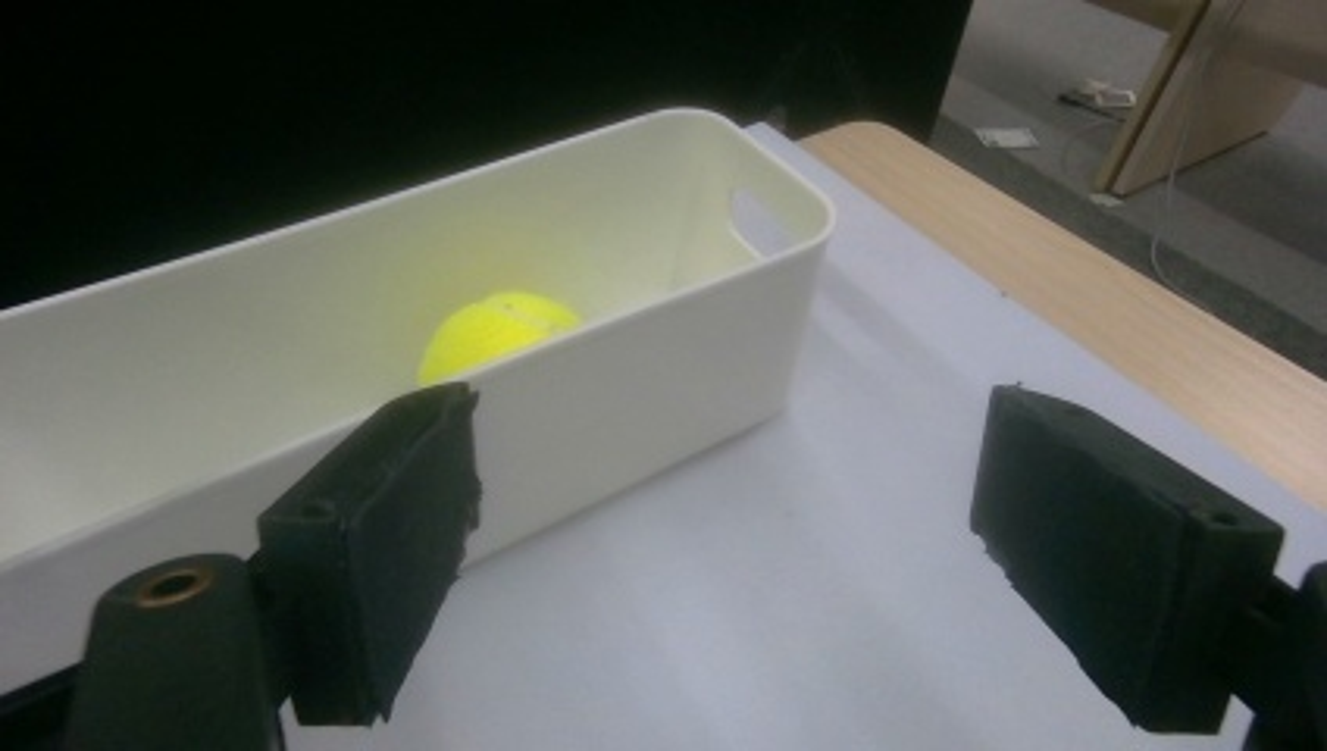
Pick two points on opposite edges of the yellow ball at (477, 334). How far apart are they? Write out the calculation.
Physical size ~ 5.1 cm
Edges: (425, 356), (558, 302)
Size in pixels = sqrt((558 - 425)**2 + (356 - 302)**2) = 144 px
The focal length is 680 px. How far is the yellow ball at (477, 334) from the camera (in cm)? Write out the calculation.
Distance from the camera = focal length * physical size / size in pixels = 680 * 5.1 / 144 = 24.1 cm
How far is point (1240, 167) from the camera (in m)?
1.545
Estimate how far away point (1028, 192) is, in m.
1.508
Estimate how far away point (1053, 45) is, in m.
1.980
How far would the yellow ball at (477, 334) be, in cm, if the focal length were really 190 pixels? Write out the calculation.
Distance from the camera = focal length * physical size / size in pixels = 190 * 5.1 / 144 = 6.7 cm
